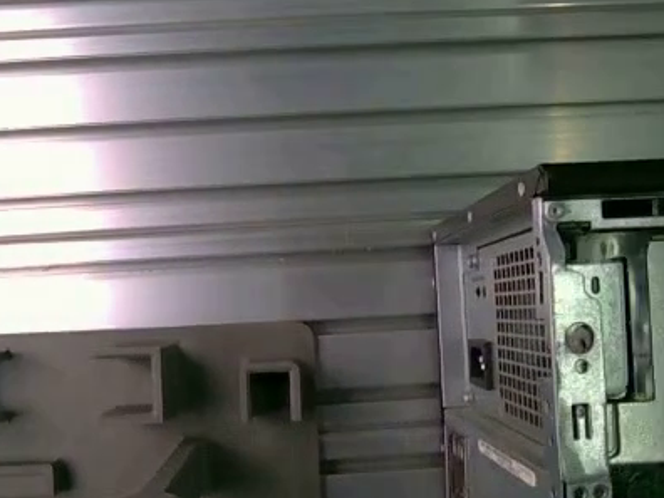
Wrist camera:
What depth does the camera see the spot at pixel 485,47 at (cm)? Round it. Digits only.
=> 40
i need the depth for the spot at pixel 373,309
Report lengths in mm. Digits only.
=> 379
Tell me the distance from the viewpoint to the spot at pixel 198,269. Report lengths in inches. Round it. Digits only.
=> 15
